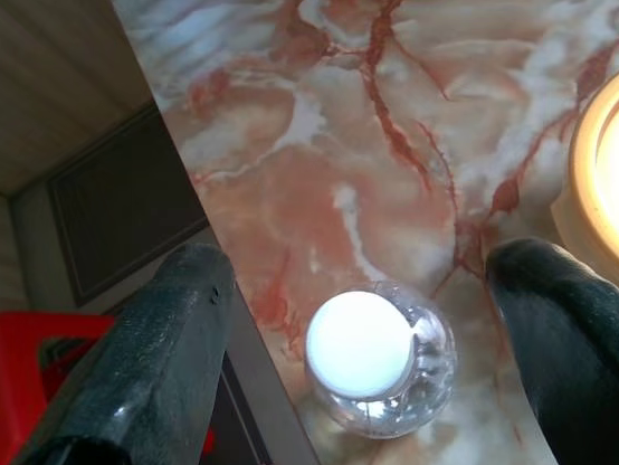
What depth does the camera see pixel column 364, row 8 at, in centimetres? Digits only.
33.0

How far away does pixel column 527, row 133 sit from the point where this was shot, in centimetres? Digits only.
26.0

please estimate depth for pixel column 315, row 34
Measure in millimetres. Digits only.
338

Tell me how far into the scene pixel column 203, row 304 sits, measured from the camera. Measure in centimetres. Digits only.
7.8

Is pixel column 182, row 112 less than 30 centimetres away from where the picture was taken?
No

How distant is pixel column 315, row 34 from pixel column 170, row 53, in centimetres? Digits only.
12.9

